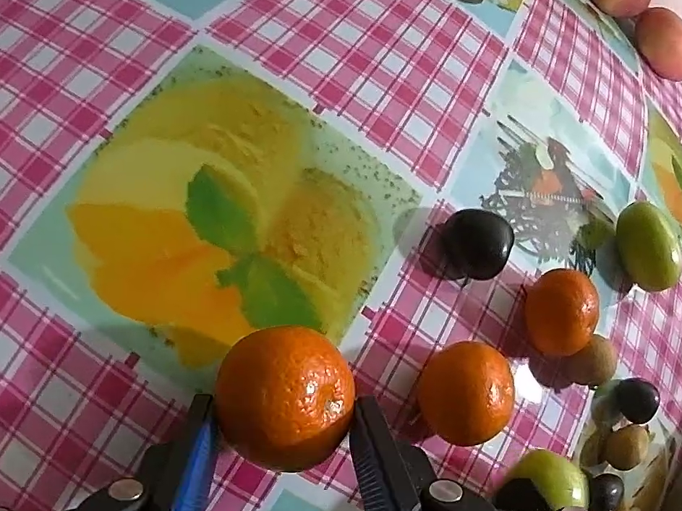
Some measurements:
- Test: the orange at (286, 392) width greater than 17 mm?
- Yes
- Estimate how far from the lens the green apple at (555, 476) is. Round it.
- About 13 cm
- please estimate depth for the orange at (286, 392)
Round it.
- About 10 cm
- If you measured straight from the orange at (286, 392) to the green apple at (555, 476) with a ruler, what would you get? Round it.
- About 11 cm
